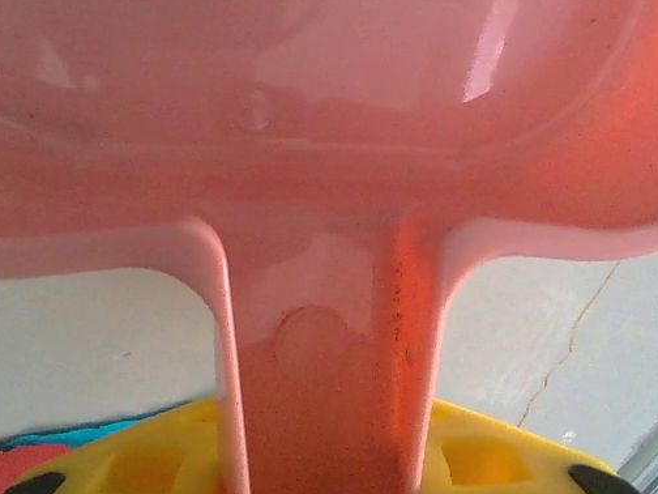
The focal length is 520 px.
Of the two, the surface at (x=235, y=17) and the surface at (x=46, y=374), which one is farther back?
the surface at (x=46, y=374)
Work out whether the surface at (x=586, y=431) or the surface at (x=68, y=298) is the more distant one.
the surface at (x=586, y=431)
What distance is the surface at (x=444, y=45) from the camera at (centimetres)? A rough figure will do.
approx. 9 cm
Report the depth value at the surface at (x=650, y=118). Use centimetres. A rough figure will do.
approx. 8 cm
Depth of the surface at (x=135, y=90) from the viewer (centimetres)? A rough figure will do.
approx. 8 cm
